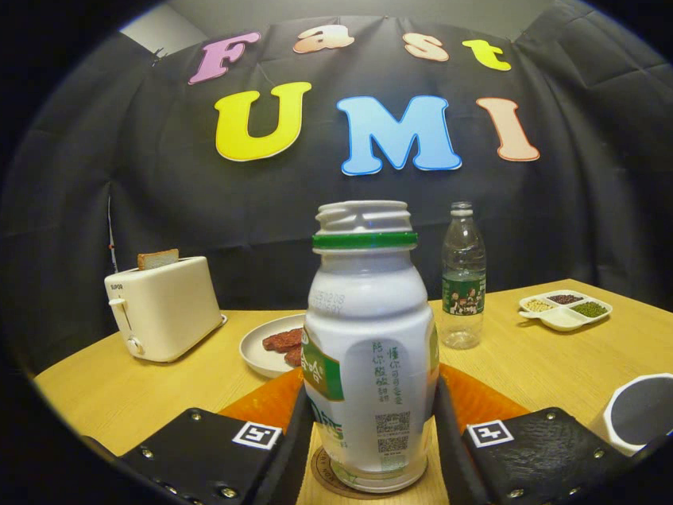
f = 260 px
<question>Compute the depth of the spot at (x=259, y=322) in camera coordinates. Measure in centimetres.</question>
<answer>46.1cm</answer>
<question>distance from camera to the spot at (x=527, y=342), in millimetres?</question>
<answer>273mm</answer>
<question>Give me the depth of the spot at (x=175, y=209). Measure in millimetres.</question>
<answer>666mm</answer>
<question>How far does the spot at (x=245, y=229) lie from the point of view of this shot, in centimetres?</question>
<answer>67.6cm</answer>
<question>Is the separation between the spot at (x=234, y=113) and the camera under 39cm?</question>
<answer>nope</answer>
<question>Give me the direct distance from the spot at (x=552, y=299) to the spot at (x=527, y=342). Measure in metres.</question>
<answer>0.187m</answer>
